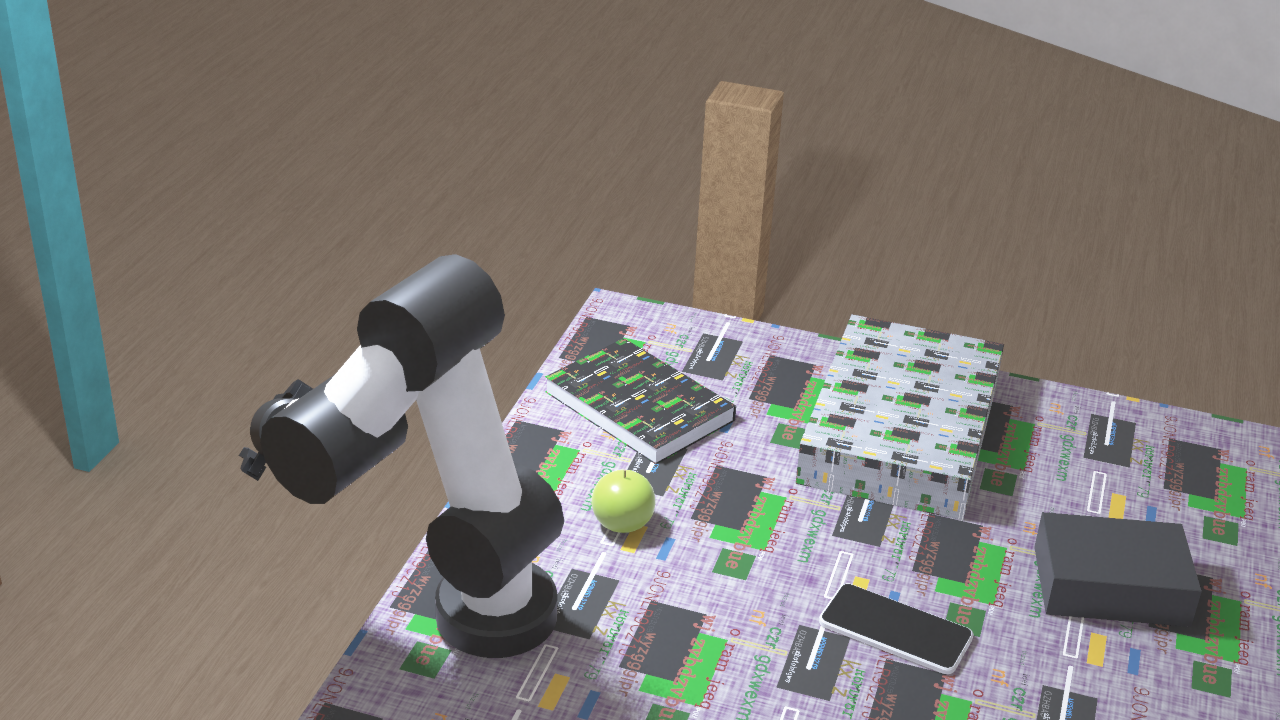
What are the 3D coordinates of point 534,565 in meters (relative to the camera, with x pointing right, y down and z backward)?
(-0.105, 0.205, -1.684)

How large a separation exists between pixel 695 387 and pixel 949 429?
0.302m

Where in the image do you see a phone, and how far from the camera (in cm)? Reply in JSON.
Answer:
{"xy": [897, 628], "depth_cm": 166.7}

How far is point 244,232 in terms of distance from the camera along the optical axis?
3.573 m

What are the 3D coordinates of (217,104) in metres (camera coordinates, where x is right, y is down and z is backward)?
(-1.024, -0.619, -4.085)

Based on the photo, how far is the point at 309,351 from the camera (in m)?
3.206

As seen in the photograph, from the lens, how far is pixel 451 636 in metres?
1.622

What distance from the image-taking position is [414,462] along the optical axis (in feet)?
9.612

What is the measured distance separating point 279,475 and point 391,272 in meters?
1.955

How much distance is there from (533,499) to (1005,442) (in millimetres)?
636

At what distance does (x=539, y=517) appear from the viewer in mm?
1588

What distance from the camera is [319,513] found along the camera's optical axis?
9.199ft

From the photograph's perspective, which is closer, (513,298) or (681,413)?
(681,413)

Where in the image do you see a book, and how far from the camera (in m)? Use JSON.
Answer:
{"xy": [640, 400], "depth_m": 1.952}

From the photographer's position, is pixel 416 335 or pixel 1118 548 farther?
pixel 1118 548

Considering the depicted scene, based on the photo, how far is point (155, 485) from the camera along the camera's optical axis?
284.9 cm

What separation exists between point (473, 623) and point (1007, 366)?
6.156ft

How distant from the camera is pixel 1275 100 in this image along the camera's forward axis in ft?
13.865

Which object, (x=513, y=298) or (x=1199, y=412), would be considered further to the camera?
(x=513, y=298)
